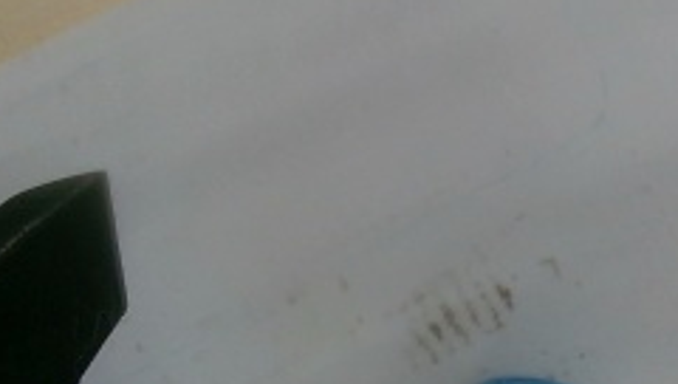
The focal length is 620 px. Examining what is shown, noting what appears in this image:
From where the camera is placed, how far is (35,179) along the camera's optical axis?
37.6 centimetres

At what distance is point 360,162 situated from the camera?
0.368m

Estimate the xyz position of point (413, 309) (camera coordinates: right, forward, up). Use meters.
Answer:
(0.044, 0.361, -0.069)

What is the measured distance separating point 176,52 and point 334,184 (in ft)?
0.418

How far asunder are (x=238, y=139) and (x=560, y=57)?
0.662ft

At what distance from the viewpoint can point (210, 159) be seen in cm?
37.2

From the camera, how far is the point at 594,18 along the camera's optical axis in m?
0.367

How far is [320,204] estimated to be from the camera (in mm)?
367

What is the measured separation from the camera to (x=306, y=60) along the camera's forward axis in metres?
0.374

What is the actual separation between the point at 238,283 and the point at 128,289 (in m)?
0.066

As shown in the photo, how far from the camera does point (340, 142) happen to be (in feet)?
1.212

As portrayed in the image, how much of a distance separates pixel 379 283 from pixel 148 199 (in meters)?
0.147

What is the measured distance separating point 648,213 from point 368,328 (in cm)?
18.0

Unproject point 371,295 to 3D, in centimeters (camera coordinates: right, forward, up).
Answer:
(1.9, 36.3, -6.0)

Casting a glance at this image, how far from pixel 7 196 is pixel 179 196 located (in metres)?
0.105

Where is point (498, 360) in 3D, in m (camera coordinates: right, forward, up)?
(0.093, 0.357, -0.098)

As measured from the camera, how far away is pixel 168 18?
0.379 m

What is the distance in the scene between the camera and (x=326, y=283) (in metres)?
0.364
